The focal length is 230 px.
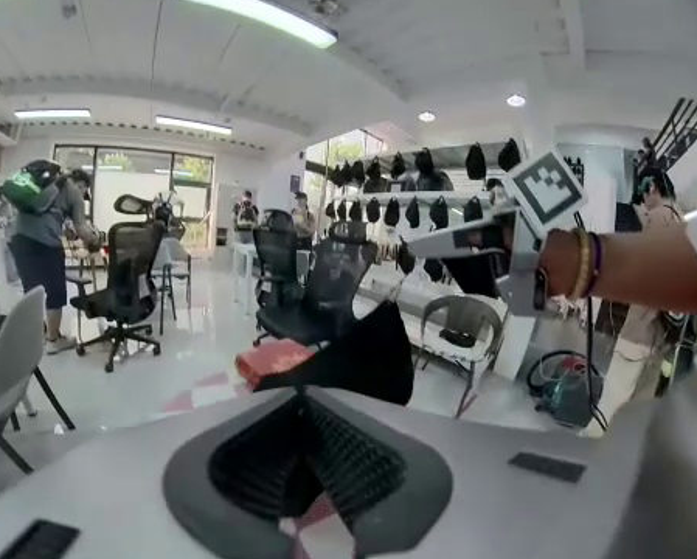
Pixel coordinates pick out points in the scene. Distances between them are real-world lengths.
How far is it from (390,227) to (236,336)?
1.84 m

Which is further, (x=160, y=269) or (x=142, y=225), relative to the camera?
(x=160, y=269)

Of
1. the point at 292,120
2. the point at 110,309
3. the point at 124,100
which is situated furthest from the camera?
the point at 292,120

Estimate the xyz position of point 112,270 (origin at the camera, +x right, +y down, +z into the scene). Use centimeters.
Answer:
(-139.8, -4.7, 96.6)

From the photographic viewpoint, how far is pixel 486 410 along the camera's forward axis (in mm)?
1524

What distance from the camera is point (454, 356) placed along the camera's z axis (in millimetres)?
1331

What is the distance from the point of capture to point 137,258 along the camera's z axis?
1.13 metres

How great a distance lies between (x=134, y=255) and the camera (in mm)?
1099

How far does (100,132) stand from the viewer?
2.28 metres

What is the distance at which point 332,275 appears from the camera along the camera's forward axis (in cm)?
169.2

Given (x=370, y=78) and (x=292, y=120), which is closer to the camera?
(x=370, y=78)

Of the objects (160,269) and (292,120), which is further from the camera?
(292,120)

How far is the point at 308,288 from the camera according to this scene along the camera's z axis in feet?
5.90

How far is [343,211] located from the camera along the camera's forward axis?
8.523ft

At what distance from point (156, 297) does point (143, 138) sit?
12.956 ft

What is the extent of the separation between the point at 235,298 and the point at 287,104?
2967mm

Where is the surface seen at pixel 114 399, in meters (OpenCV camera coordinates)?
(-1.297, 0.726, 0.838)

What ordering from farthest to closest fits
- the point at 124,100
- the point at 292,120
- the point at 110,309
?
the point at 292,120 > the point at 124,100 > the point at 110,309

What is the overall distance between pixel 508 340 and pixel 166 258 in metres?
3.22

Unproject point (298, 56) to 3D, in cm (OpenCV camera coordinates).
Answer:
(-40.0, -237.4, 187.7)

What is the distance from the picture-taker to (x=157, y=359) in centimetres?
131.8

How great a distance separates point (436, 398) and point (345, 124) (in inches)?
145.07

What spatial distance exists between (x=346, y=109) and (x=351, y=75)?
870 mm
